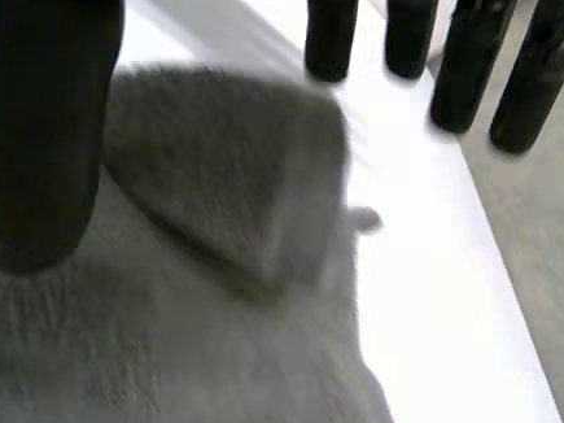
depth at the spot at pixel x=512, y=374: 49.6cm
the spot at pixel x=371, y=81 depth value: 57.4cm
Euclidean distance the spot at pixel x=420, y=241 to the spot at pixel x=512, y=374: 17.3cm
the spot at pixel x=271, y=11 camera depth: 44.1cm
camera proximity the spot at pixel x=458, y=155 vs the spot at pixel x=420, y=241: the spot at pixel x=420, y=241
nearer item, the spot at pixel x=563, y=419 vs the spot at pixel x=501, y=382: the spot at pixel x=501, y=382
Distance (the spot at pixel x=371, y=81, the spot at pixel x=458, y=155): 23.0cm
